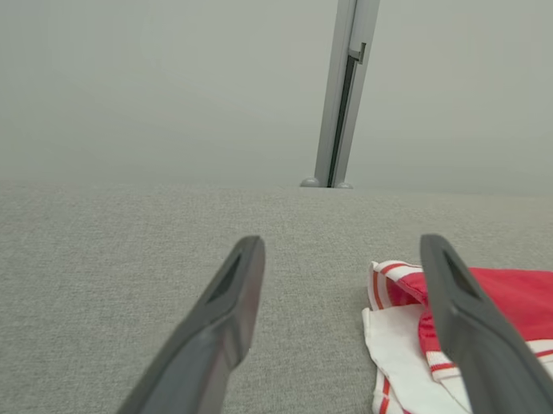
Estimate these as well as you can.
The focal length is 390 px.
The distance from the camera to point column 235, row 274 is 3.6 in.
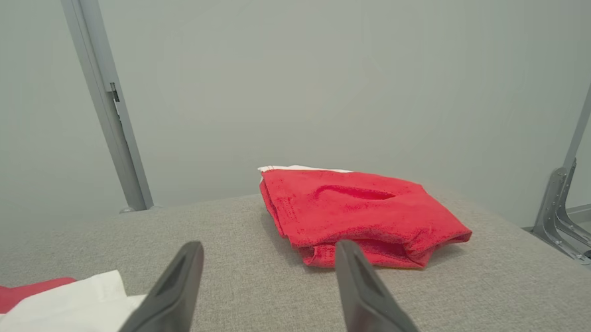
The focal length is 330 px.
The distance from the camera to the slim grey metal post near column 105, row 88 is 24.9 in.
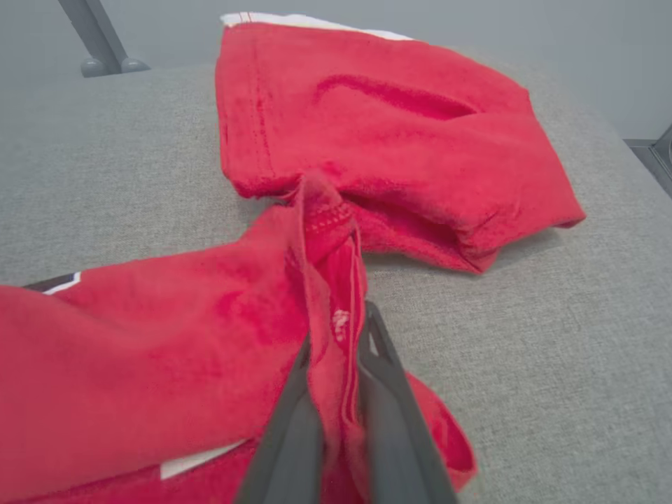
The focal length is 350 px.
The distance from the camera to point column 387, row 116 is 6.7 in.
